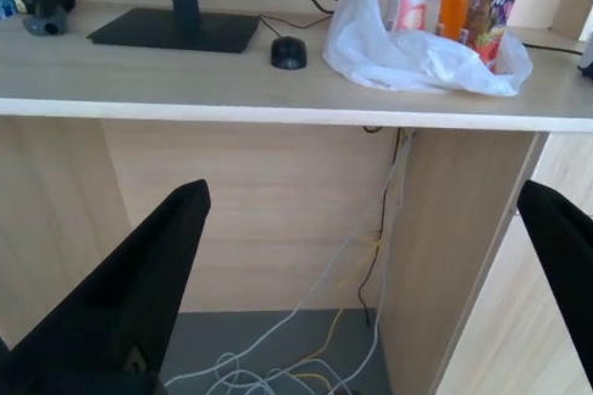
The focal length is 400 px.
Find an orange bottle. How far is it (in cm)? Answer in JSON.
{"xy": [450, 6], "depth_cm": 60.2}
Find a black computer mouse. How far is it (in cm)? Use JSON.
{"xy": [287, 50], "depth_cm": 56.6}
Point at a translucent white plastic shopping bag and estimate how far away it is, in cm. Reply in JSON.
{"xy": [406, 60], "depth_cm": 50.0}
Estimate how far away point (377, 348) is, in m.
1.318
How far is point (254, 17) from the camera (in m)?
0.741
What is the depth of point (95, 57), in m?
0.540
